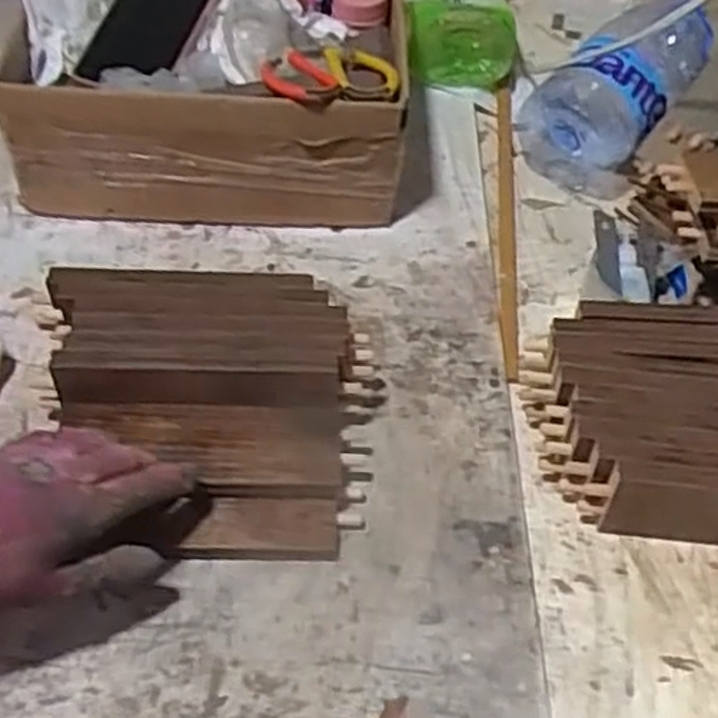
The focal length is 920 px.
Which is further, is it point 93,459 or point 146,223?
point 146,223

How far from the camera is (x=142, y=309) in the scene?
0.66 metres

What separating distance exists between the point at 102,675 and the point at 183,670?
0.149 ft

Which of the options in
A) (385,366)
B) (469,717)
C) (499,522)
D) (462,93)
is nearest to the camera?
(469,717)

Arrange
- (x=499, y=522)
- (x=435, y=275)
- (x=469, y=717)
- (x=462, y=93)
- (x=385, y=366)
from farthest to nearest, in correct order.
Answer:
(x=462, y=93) > (x=435, y=275) > (x=385, y=366) > (x=499, y=522) > (x=469, y=717)

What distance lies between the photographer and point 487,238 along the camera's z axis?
2.730ft

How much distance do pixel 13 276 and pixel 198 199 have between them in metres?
0.16

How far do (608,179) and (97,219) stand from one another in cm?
48.7

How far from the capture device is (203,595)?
577 millimetres

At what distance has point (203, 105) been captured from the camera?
28.70 inches

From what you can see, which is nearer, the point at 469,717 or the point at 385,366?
the point at 469,717

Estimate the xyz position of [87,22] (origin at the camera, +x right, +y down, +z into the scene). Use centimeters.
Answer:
(-23.6, -29.4, 81.8)

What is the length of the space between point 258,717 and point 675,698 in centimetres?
25.0

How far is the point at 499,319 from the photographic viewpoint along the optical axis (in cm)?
76.2

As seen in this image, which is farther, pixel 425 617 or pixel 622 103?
pixel 622 103

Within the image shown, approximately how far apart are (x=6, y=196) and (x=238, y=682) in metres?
0.51

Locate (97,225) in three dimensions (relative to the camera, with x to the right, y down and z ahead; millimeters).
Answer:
(-228, -118, 823)

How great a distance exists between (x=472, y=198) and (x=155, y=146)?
0.30 m

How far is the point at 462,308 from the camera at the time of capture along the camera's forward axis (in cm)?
76.0

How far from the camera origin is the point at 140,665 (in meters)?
0.55

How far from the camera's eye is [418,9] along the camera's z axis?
1.04 metres

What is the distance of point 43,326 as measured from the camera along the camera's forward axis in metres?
0.71

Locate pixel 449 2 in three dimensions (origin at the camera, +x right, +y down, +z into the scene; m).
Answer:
(0.102, -0.400, 1.026)
